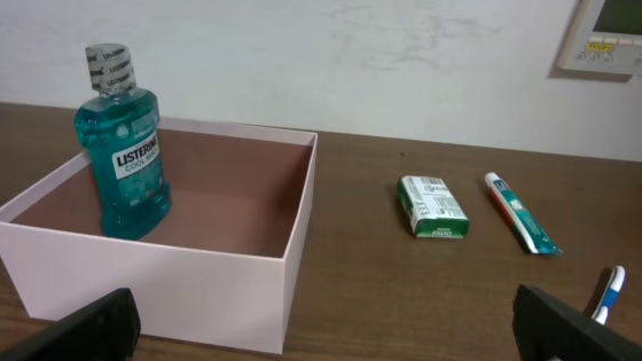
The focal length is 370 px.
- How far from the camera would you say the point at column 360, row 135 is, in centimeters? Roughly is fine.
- 63 cm
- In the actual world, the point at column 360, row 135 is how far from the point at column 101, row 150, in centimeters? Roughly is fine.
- 41 cm
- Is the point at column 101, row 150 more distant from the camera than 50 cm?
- no
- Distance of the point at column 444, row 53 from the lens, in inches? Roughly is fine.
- 22 in
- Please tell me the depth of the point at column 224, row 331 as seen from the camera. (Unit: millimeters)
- 256 mm
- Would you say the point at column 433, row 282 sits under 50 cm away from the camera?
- yes
